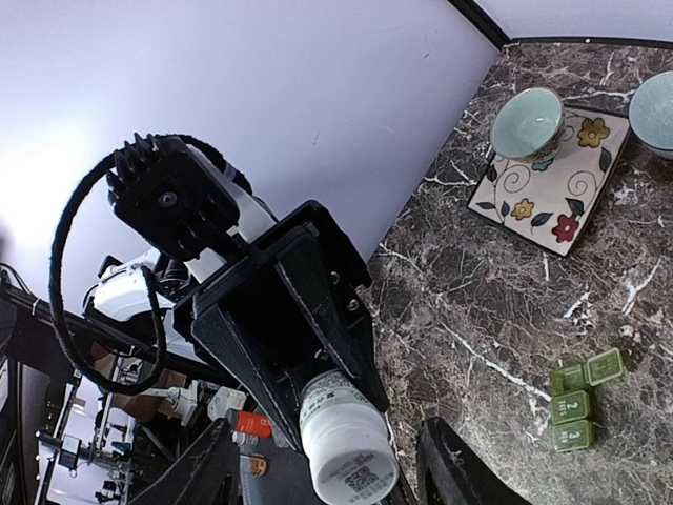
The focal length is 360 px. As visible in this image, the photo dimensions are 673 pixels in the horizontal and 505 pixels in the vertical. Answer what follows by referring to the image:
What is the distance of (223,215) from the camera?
0.457 ft

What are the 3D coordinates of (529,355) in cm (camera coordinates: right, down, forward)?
(23.5, 11.8, 36.2)

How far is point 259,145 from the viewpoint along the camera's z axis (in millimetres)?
640

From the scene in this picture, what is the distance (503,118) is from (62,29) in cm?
76.0

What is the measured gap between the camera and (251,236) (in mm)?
184

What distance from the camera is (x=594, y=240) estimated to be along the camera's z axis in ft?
1.109

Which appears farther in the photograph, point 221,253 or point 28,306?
point 28,306

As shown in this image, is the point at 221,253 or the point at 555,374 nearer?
the point at 221,253

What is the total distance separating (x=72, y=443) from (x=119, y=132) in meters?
3.374

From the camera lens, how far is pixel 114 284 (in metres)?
0.380

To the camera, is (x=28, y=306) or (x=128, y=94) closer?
(x=128, y=94)

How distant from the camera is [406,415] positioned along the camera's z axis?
1.581ft

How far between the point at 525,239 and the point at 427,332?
202mm

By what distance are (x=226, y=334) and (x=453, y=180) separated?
1.821 ft

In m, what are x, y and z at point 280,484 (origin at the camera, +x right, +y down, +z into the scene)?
(-0.099, 0.489, 0.653)

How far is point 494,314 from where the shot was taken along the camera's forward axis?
16.91 inches

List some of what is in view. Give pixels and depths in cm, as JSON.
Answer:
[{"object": "teal bowl", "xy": [526, 121], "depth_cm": 43.7}]

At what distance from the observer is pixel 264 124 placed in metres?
0.626
